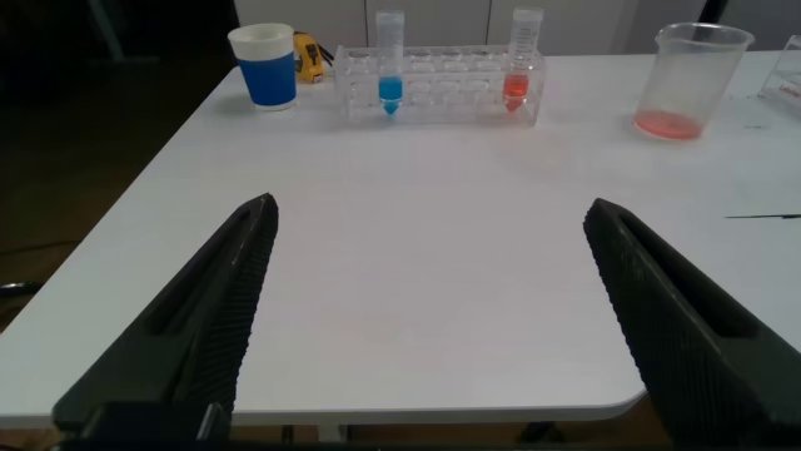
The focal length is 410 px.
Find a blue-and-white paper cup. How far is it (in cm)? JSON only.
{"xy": [263, 41], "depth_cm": 46.6}
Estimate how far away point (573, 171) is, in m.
0.407
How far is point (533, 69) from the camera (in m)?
0.448
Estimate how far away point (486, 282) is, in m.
0.297
